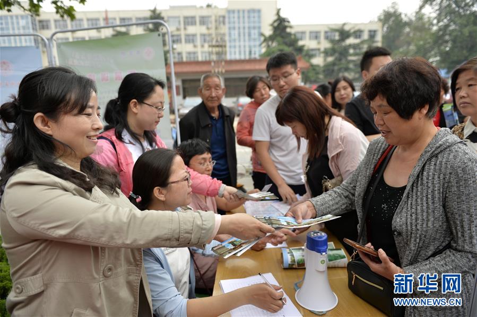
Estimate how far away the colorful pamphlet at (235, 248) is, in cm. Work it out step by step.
Endpoints: (221, 257), (259, 238)
True size ≈ 19.8 cm
Size in pixels = √((259 − 221)² + (257 − 238)²) = 42 px
Focal length ≈ 310 px
Distance from the camera = focal length × true size / size in pixels = 310 × 19.8 / 42 = 146.1 cm
